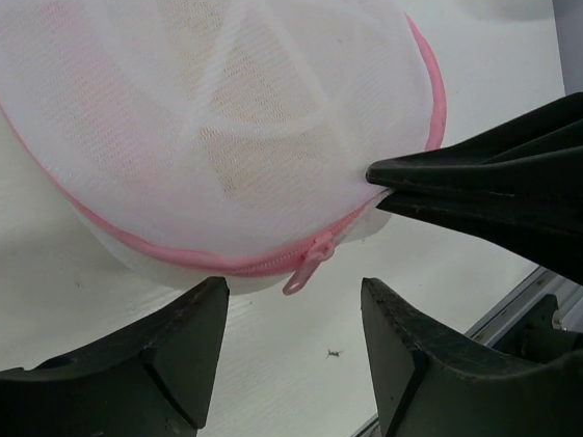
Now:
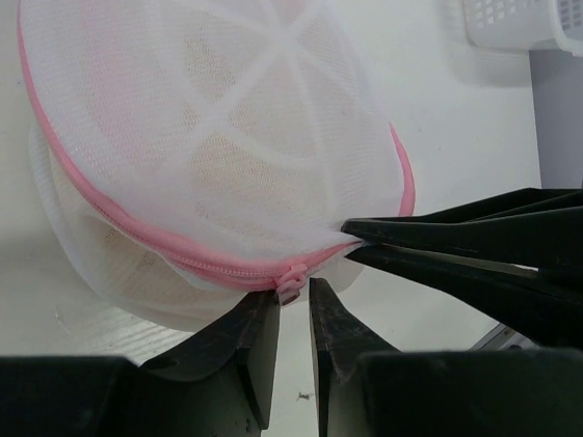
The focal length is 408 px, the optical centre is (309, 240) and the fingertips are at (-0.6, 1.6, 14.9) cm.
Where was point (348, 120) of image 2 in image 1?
[349, 47]
